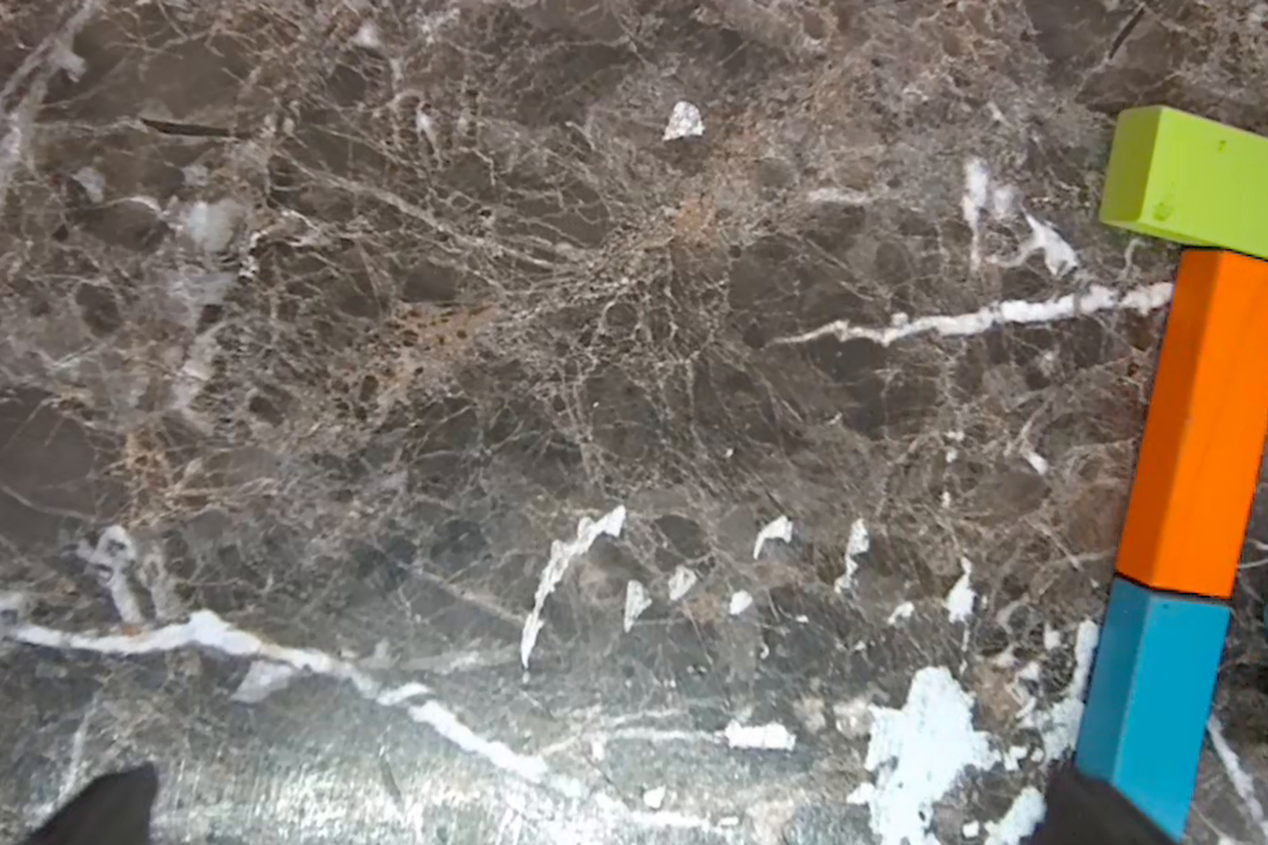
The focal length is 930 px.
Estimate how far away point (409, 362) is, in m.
0.214
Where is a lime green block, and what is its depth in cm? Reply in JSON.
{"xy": [1208, 183], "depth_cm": 25.1}
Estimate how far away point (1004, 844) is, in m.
0.270
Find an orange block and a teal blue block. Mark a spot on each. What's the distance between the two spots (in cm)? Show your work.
Orange block: pixel (1235, 297), depth ≈ 25.6 cm
Teal blue block: pixel (1162, 630), depth ≈ 25.8 cm
Difference across the image ≈ 8.9 cm
Depth difference = 25.8 - 25.6 = 0.2 cm
Distance = √(difference across the image² + depth difference²) = √(8.9² + 0.2²) = 8.9 cm
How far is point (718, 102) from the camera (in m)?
0.228
